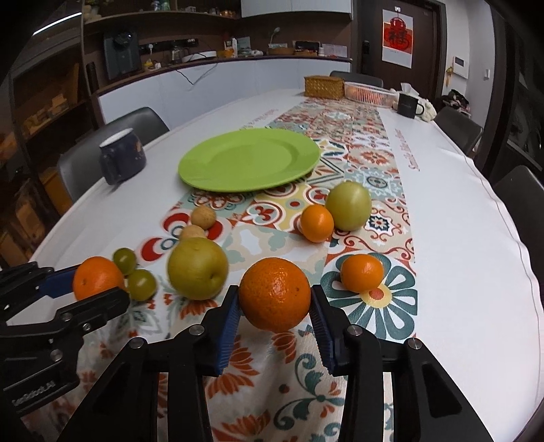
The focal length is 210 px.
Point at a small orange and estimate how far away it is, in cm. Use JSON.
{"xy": [274, 289], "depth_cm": 9.7}
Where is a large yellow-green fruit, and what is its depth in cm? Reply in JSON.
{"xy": [348, 201], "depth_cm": 18.7}
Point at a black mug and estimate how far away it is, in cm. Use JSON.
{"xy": [408, 103], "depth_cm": 59.6}
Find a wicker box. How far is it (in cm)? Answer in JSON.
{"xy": [320, 86], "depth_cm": 71.9}
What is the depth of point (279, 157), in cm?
31.5
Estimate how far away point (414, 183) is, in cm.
27.7
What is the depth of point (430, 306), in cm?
14.3
